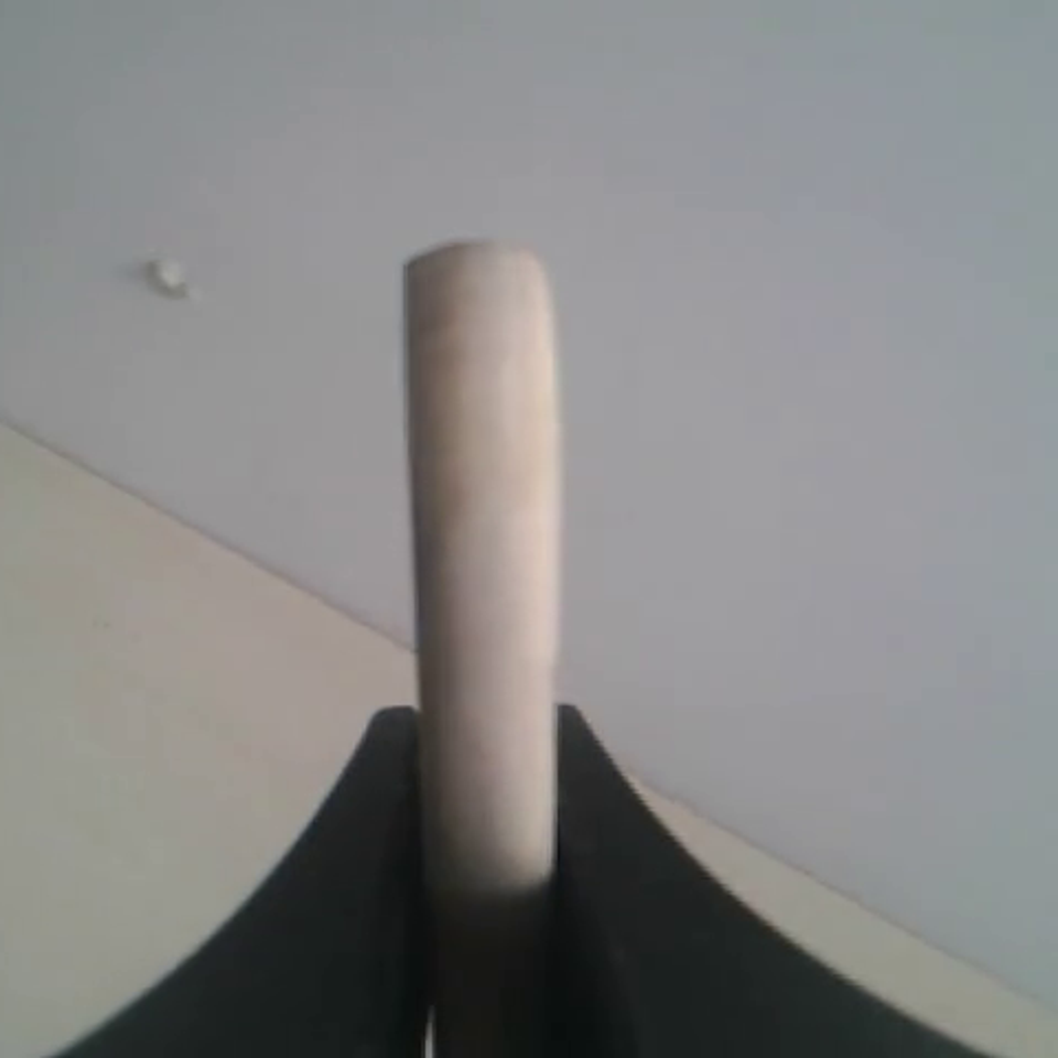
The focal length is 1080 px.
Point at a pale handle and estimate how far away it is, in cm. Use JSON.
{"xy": [486, 435], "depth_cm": 7.8}
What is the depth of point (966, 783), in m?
0.443
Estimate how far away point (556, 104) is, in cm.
36.8
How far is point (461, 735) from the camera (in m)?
0.083
